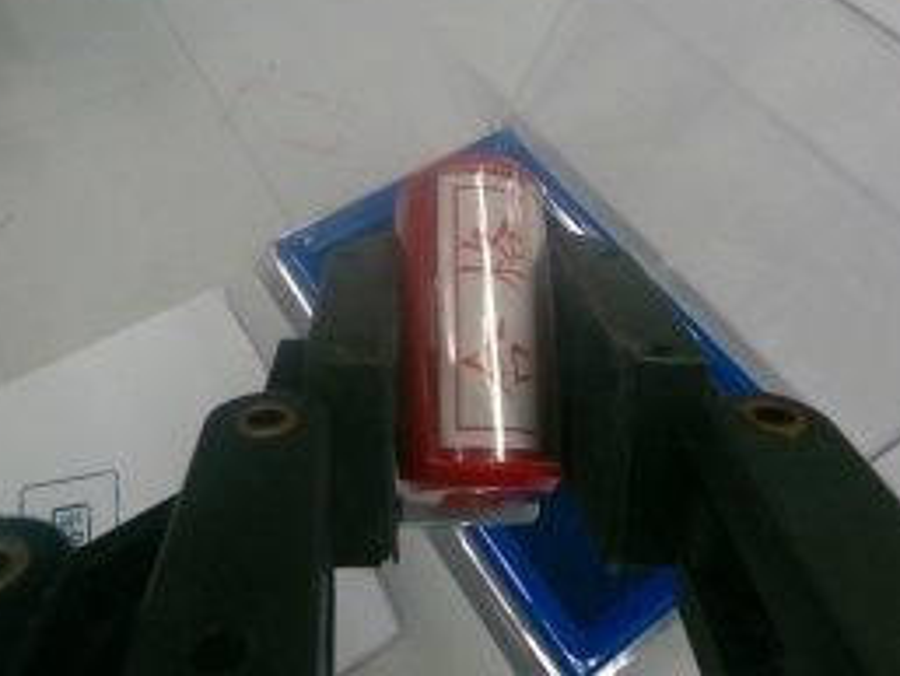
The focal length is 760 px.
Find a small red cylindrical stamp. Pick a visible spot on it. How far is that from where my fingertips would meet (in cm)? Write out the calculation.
Where the fingertips would meet: at (465, 299), depth ~ 11.2 cm
Small red cylindrical stamp: at (474, 457), depth ~ 8.4 cm
Ahead = object depth - fingertip depth = 8.4 - 11.2 = -2.8 cm
Right of the fingertips ~ -0.1 cm
Down from the fingertips ~ 1.6 cm
Straight-line distance = sqrt(ahead**2 + right**2 + down**2) = sqrt((-2.8)**2 + (-0.1)**2 + 1.6**2) = 3.2 cm
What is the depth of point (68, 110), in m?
0.27
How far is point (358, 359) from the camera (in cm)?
7.6
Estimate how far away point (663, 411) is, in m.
0.07
